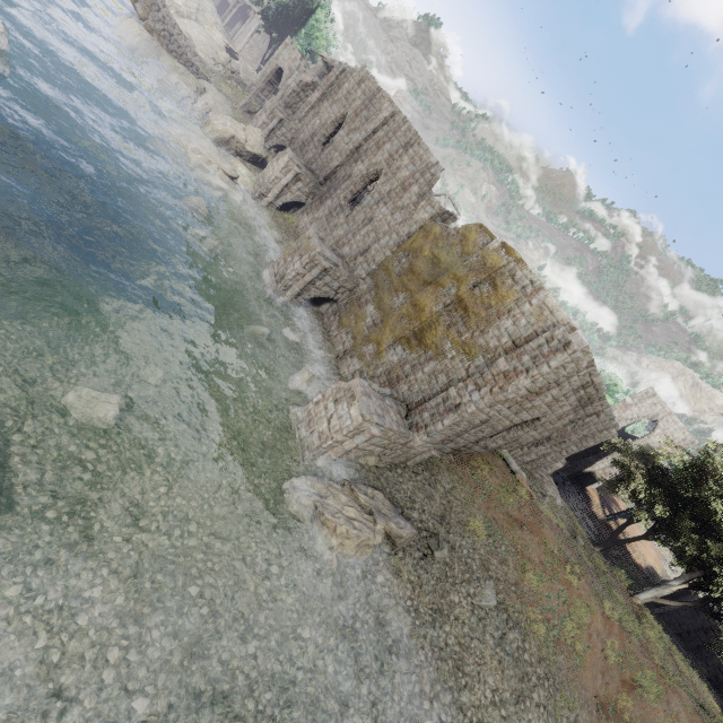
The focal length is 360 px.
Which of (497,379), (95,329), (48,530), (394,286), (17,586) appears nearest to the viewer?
(17,586)

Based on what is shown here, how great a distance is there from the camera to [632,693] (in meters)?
15.1

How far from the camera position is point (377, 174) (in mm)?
22406

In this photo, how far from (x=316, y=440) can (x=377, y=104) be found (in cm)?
2341

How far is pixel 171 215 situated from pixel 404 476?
54.2ft

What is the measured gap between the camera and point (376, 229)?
67.1 feet

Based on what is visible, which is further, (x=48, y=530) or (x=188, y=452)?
(x=188, y=452)

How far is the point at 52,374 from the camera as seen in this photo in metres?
9.20

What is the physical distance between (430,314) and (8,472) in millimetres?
14137

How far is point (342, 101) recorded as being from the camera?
90.2 feet

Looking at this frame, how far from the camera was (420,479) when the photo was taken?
1608cm

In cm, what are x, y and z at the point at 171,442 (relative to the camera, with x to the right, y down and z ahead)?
(-541, 230, 1028)

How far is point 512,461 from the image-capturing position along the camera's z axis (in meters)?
19.7

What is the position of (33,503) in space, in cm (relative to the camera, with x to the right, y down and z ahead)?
(-660, 285, 727)

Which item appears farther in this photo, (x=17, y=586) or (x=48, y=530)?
(x=48, y=530)

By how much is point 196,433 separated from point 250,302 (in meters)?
8.25

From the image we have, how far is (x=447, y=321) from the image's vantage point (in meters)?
15.7

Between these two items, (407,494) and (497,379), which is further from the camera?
(407,494)

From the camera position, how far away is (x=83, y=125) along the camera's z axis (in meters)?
16.9

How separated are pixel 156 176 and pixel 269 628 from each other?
2055 cm

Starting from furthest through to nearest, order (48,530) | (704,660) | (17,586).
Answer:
(704,660), (48,530), (17,586)

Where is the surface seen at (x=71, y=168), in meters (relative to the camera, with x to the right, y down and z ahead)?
(-11.74, -7.80, 14.64)

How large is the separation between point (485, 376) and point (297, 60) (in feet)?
116
